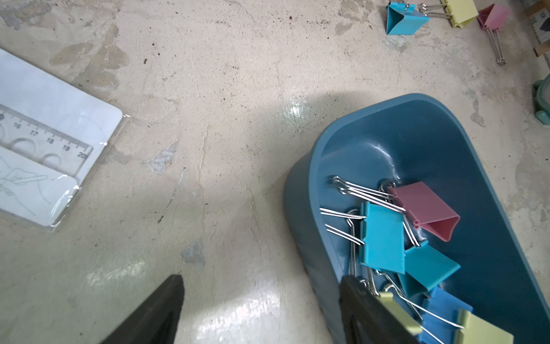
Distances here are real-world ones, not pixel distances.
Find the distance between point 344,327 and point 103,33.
Measured point to point, point 344,327 and point 103,33 are 234 mm apart.
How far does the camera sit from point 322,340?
The camera sees point 322,340 at a depth of 161 mm.
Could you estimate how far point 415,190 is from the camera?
Looking through the camera, point 415,190 is about 202 mm away.
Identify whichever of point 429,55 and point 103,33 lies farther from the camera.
As for point 429,55 and point 103,33, the farther away is point 429,55.
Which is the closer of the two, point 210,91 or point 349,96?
Comparing point 210,91 and point 349,96, the smaller distance from the camera belongs to point 210,91.
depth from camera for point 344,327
The camera depth at point 344,327 is 85 mm.
